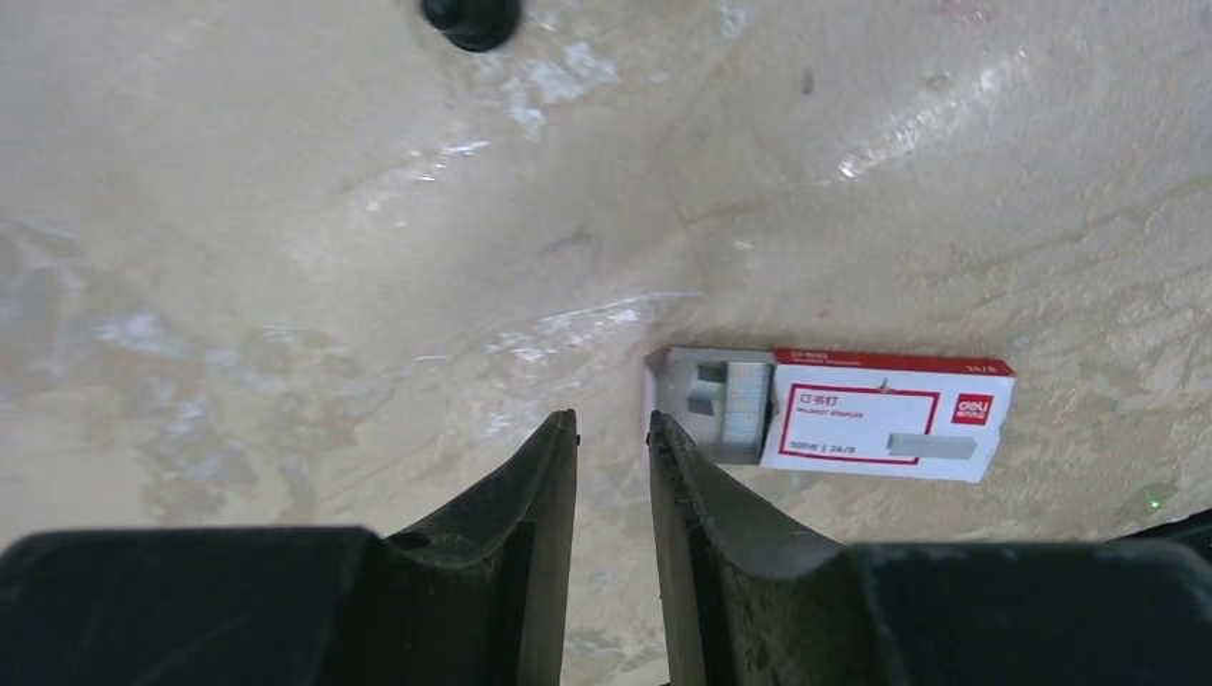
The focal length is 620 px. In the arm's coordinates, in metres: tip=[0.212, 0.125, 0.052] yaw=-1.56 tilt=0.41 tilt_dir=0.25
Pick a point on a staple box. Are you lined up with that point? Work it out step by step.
Staple box: pixel (872, 416)
Spot straight below the gripper: (627, 369)
Gap right in the picture ~ 0.074 m
Gap up in the picture ~ -0.007 m
Picture right, in the arm's axes = (cos(yaw), sin(yaw)) = (cos(-1.56), sin(-1.56)) = (0.011, -1.000)
Picture up, in the arm's axes = (-sin(yaw), cos(yaw)) = (1.000, 0.011)
Move = gap right * picture right + gap up * picture up = 0.074 * (0.011, -1.000) + (-0.007) * (1.000, 0.011) = (-0.006, -0.074) m
New position = tip + move = (0.212, 0.125) + (-0.006, -0.074) = (0.206, 0.051) m
Distance to move = sqrt((-0.006)**2 + (-0.074)**2) = 0.074 m
Lined up (within 0.02 m)? 0.074 >= 0.02, so no
